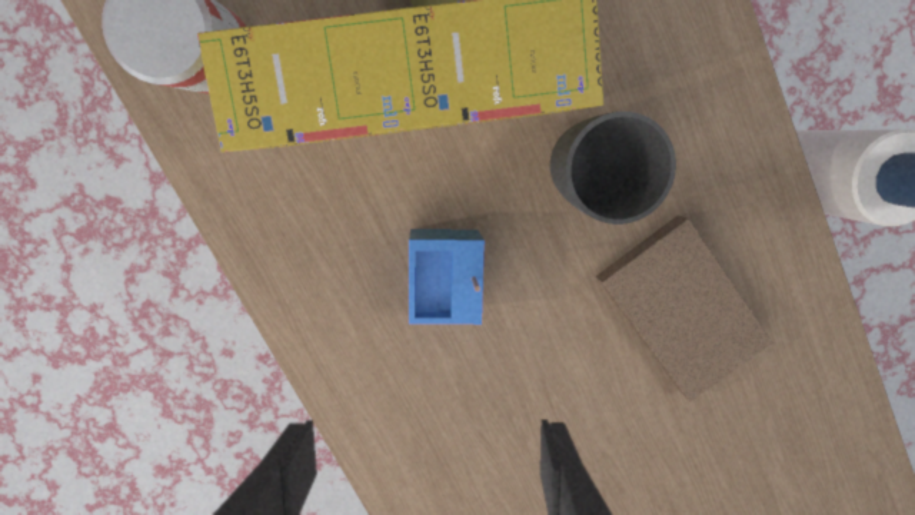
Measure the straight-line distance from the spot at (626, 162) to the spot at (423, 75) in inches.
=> 10.0
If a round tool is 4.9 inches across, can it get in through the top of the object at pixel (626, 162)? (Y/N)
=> N
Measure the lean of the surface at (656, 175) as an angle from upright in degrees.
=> 2
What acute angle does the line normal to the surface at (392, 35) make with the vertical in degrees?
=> 0
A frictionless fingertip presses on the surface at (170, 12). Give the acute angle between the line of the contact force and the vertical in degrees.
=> 0
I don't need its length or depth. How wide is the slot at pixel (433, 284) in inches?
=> 1.3
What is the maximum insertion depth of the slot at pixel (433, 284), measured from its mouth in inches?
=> 0.6
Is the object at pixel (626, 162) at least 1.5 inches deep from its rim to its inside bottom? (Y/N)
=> Y
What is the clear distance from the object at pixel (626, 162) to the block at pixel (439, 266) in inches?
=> 3.1
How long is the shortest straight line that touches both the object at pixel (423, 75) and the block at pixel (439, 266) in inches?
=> 3.5
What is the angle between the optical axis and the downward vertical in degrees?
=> 12
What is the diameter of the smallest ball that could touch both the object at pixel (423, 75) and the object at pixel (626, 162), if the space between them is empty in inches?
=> 0.6
